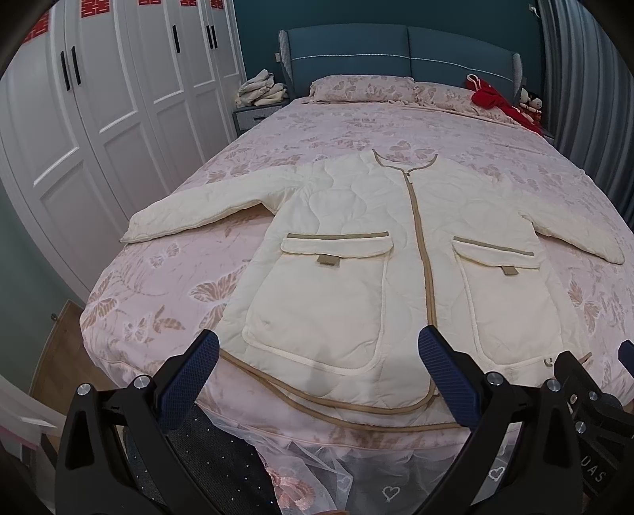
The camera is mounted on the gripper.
From the camera, how far is the surface at (256, 73)? Don't use digits.
one hundred sixty-six centimetres
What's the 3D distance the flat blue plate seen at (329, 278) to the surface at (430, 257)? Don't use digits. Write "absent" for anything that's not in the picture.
absent
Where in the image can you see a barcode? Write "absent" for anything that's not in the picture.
absent
Which has the lower depth value, the bed seen at (167, 277) or the surface at (273, 204)? Write "absent" for anything that's not in the picture.
the bed seen at (167, 277)
